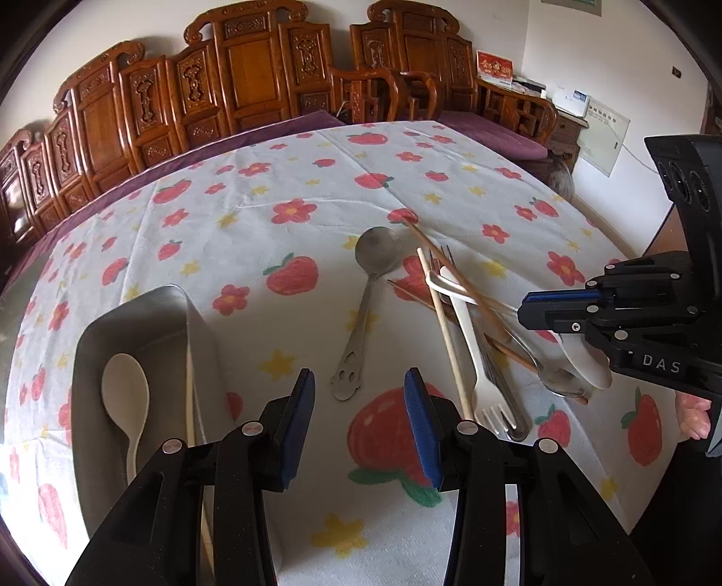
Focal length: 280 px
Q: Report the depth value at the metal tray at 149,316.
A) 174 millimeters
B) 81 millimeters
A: A
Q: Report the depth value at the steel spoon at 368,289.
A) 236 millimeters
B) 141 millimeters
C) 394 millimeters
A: A
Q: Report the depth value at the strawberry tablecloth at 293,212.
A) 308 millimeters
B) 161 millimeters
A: A
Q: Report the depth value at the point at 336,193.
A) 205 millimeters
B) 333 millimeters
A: B
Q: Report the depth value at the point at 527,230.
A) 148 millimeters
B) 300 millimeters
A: B
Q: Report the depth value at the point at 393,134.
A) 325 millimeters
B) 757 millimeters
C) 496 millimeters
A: C
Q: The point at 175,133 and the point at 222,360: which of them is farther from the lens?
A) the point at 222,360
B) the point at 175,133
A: B
